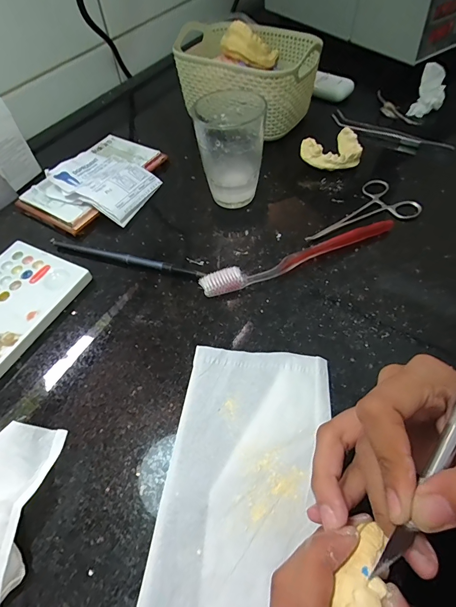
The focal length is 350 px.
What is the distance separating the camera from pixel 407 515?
13.7 centimetres

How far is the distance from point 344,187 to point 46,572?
404 mm

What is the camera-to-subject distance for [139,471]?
22.8 centimetres

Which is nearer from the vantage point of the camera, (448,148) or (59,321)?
(59,321)

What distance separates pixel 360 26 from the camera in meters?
0.543

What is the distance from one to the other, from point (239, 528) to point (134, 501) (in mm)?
67

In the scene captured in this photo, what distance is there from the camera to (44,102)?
2.181 ft

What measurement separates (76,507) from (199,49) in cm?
56.3

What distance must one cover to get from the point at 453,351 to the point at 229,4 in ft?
2.968

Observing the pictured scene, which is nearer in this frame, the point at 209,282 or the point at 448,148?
the point at 209,282

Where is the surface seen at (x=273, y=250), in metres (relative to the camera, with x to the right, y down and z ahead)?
(0.043, -0.050, 0.334)

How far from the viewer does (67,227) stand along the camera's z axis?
0.358 meters

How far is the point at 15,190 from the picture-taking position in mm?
435

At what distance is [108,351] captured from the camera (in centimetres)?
28.1

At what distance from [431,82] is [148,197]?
1.384 ft

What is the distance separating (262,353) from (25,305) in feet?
0.675

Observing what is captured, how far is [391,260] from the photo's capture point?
0.319m

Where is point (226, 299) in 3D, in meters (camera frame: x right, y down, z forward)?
(-0.001, -0.003, 0.303)

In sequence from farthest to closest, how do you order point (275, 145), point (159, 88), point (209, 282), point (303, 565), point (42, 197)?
point (159, 88)
point (275, 145)
point (42, 197)
point (209, 282)
point (303, 565)

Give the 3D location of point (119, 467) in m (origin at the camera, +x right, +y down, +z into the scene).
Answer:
(-0.072, 0.108, 0.230)

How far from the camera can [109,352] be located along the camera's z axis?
28.1cm

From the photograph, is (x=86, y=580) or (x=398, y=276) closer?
(x=86, y=580)

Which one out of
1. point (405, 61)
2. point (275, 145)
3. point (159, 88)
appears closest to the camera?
point (275, 145)
